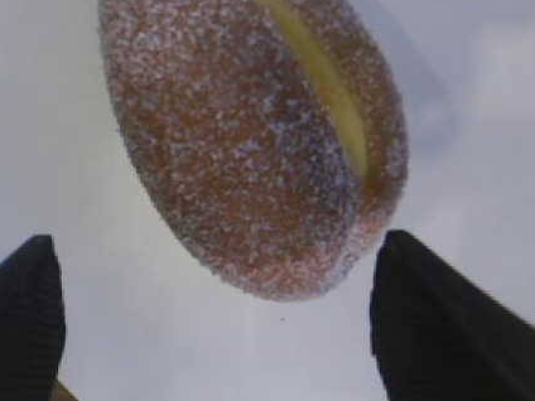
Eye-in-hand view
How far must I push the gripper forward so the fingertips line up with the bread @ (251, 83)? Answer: Around 1.6 cm
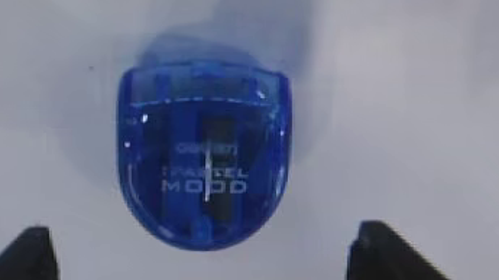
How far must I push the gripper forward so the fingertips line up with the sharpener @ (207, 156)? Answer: Around 2.6 cm
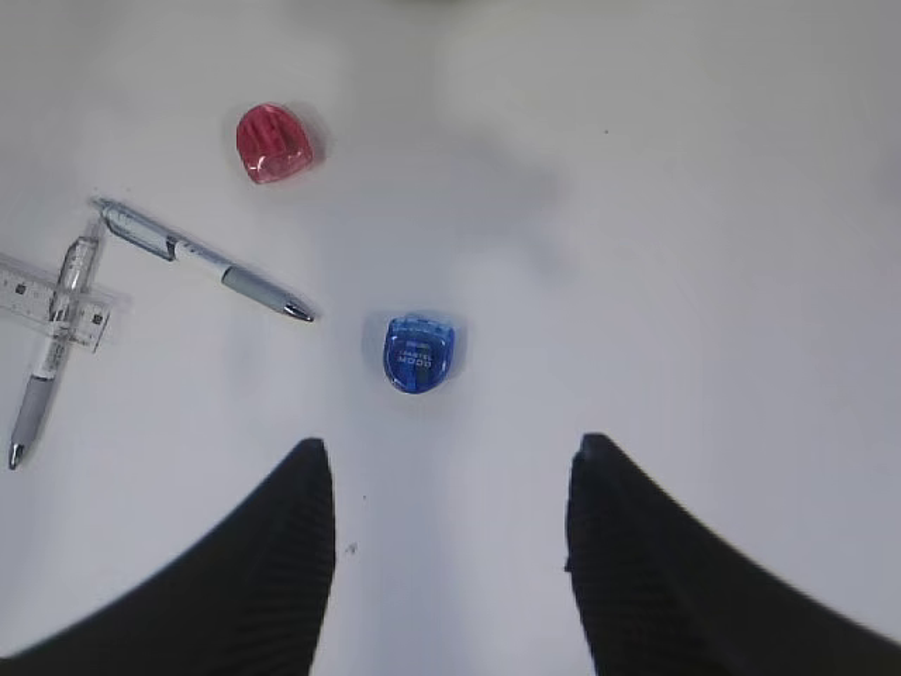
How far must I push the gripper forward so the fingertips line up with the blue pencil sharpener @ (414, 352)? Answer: Around 22.9 cm
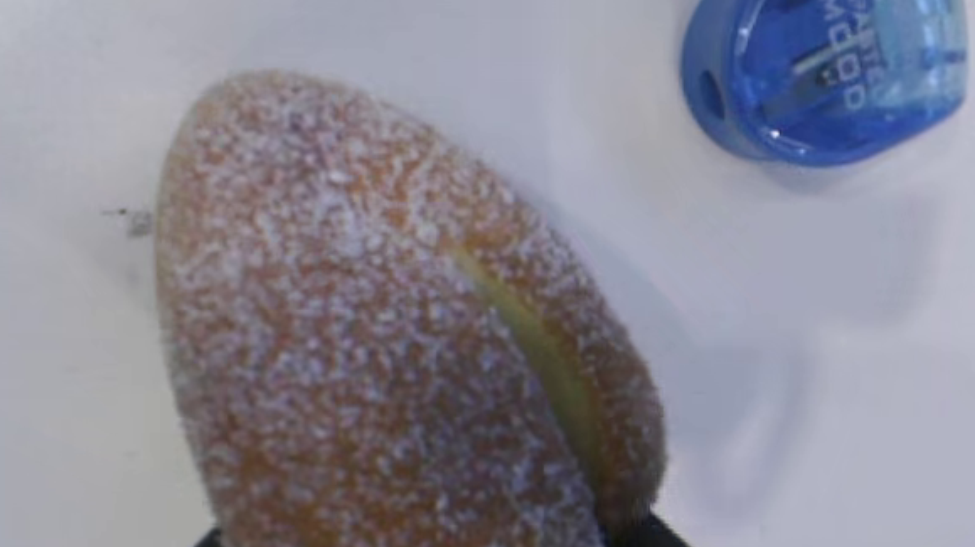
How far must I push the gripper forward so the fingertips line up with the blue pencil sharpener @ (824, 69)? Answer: Around 3.4 cm
